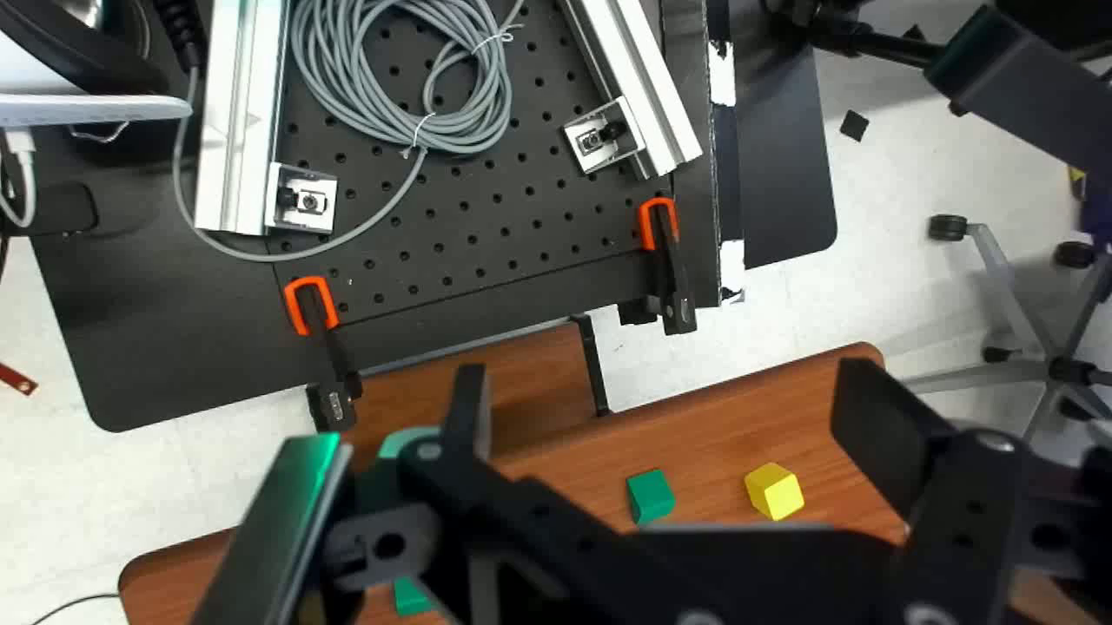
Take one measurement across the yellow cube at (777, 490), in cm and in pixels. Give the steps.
True span ≈ 4.1 cm
Edges: (749, 501), (798, 482)
Span in the image = sqrt((798 - 749)^2 + (501 - 482)^2) = 53 px
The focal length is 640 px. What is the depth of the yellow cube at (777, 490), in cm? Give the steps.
Depth = focal length * true span / span in the image = 640 * 4.1 / 53 = 49.5 cm
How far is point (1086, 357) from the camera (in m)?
1.525
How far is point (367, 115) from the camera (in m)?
0.420
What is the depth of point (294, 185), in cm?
41.8
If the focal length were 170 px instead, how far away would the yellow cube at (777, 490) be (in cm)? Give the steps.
Depth = focal length * true span / span in the image = 170 * 4.1 / 53 = 13.2 cm
